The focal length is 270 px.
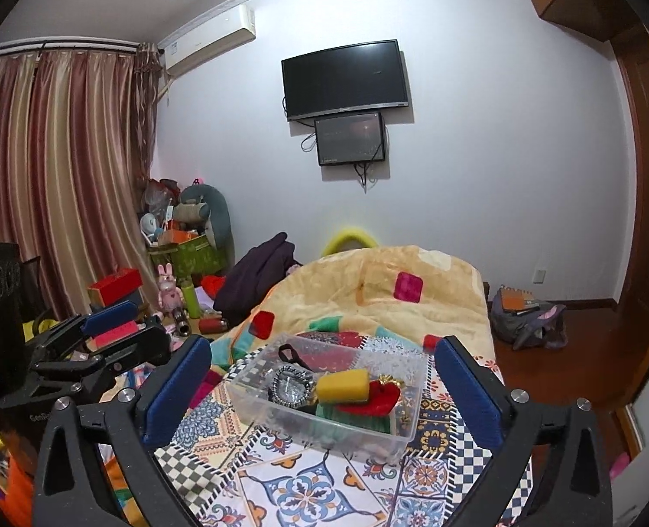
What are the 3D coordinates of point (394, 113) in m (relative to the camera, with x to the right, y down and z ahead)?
(0.405, -0.861, 1.326)

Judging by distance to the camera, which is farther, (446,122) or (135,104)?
(135,104)

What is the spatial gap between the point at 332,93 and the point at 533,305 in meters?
1.616

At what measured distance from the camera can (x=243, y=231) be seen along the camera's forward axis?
1934 mm

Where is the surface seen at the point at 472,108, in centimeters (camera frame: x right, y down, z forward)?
(84.4, -88.2, 116.0)

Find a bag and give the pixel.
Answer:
(524, 315)

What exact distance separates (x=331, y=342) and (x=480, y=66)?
5.435ft

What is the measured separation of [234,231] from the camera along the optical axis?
195.4cm

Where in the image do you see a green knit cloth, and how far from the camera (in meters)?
[351,419], 0.300 meters

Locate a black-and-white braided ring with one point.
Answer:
(291, 385)

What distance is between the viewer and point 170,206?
5.791 feet

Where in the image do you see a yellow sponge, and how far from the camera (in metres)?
[343, 386], 0.300 metres

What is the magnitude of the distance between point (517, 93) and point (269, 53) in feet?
5.258

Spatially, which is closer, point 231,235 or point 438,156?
point 438,156

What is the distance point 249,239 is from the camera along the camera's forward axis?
1940mm

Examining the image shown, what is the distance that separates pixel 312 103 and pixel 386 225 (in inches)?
34.08

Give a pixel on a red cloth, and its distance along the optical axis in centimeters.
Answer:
(379, 400), 29.4 centimeters

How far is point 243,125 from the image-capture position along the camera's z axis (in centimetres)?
163.0

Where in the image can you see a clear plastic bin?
[260, 404]

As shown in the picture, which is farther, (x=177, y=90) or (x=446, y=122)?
(x=177, y=90)

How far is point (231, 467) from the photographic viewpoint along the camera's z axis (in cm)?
26.9

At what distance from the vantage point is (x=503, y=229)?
1.348 metres

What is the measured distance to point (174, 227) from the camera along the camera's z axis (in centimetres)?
168.9
